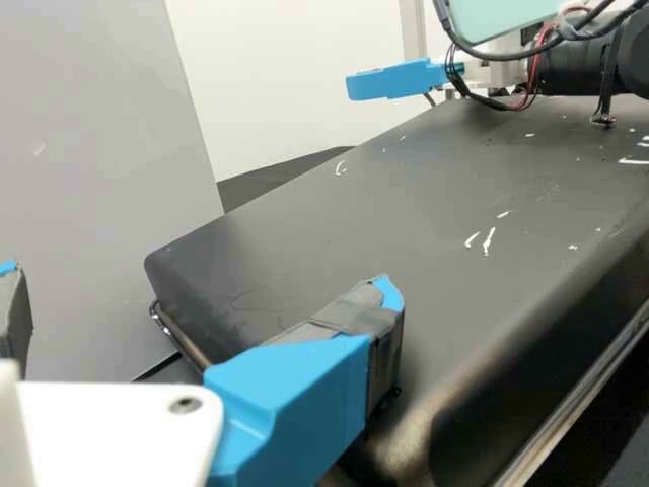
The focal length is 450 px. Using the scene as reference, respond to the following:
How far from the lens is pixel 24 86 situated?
0.297 metres

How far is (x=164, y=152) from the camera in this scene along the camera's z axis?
14.21 inches

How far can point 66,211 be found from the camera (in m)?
0.323

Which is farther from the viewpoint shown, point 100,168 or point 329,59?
point 329,59

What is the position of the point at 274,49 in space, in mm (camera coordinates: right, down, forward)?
(-116, -477, 1118)

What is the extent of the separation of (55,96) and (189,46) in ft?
2.636

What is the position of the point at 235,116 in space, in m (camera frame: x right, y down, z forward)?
(-0.212, -0.315, 1.118)

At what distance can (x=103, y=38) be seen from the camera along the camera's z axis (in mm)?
322

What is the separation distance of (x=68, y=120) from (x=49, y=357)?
0.168 meters

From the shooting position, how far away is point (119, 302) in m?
0.354

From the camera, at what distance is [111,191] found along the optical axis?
0.339 meters

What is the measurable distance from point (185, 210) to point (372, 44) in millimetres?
928

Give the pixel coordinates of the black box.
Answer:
(437,234)

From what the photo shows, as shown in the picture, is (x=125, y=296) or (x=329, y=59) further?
(x=329, y=59)

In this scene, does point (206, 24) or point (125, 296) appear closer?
point (125, 296)

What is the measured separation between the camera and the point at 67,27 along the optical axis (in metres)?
0.307

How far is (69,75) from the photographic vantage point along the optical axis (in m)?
0.312

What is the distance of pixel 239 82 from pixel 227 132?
0.396 feet
